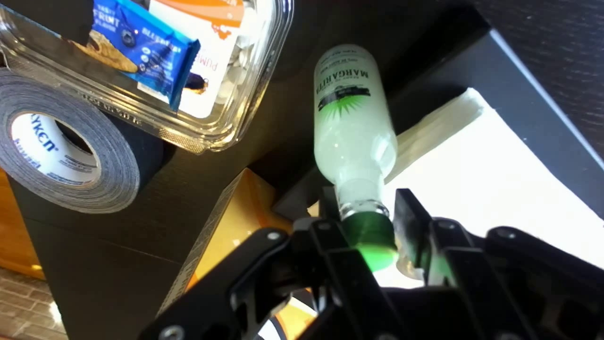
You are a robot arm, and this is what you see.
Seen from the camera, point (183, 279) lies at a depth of 23 cm.
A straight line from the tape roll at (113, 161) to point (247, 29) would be 17 cm long.
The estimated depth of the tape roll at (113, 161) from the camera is 29 cm.
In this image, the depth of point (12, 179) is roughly 41 cm.
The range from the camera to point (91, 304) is 57 cm.
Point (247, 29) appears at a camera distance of 20 cm.
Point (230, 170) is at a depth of 35 cm.
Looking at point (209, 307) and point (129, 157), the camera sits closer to point (209, 307).
